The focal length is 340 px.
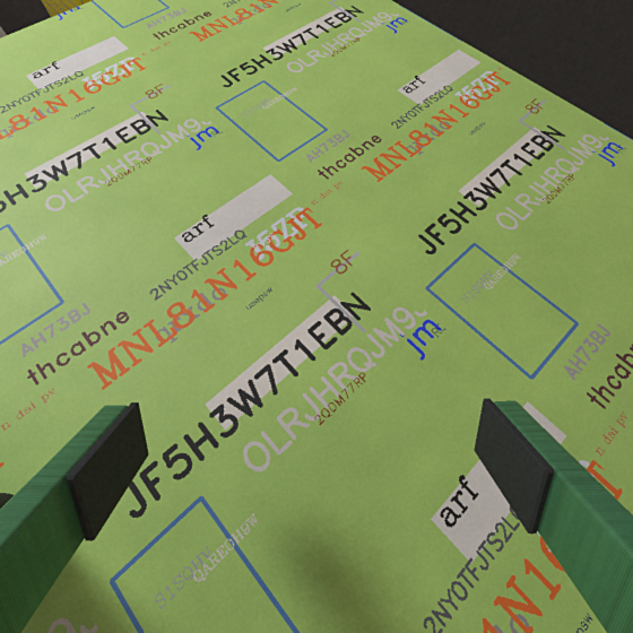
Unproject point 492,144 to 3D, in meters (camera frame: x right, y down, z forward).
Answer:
(0.099, -0.097, 0.191)

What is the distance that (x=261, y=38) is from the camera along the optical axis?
8.85 inches

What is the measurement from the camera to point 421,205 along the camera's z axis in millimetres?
173

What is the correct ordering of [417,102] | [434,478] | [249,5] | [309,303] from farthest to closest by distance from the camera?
[249,5] > [417,102] > [309,303] > [434,478]

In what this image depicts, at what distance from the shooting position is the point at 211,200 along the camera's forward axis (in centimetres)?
17.3

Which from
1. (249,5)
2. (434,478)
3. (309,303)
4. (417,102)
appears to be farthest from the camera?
(249,5)

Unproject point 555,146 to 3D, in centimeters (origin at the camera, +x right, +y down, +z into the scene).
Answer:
(13.4, -9.5, 19.1)

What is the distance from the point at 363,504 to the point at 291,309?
81 mm

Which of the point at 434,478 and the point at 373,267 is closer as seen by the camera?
the point at 434,478

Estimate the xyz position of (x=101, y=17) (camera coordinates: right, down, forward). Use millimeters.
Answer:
(-147, -204, 232)

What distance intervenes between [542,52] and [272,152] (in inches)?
85.63

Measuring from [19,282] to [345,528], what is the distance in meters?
0.173

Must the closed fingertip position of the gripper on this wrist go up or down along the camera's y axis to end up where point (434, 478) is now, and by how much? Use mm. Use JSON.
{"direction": "down", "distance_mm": 29}

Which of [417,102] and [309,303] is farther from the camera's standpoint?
[417,102]

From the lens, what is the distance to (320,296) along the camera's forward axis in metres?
0.153

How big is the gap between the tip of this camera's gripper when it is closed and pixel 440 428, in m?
0.064

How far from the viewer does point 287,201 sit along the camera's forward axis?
173 mm

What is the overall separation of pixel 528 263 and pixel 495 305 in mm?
30

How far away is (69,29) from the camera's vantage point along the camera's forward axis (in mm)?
226

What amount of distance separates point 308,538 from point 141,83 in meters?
0.257

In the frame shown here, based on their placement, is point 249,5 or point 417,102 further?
point 249,5

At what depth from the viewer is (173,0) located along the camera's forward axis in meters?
0.241

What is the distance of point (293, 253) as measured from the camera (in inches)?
6.35

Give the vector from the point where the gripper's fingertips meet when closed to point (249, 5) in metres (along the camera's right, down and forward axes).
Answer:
(-0.046, -0.250, 0.146)

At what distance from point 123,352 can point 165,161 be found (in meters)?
0.106

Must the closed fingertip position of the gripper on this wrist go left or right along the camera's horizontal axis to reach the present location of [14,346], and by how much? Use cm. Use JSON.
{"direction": "left", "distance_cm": 12.5}

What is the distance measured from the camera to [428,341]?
5.72 inches
